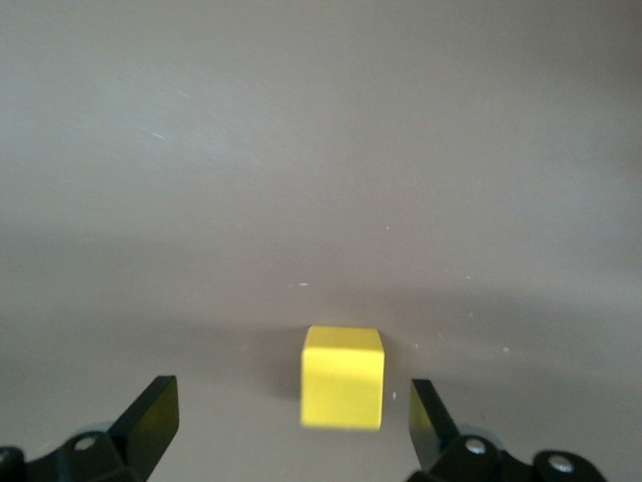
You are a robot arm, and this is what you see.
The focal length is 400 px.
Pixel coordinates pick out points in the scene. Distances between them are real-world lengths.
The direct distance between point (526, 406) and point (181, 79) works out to 0.341 m.
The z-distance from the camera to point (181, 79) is 0.281 m.
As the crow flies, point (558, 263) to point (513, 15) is 0.169 m.
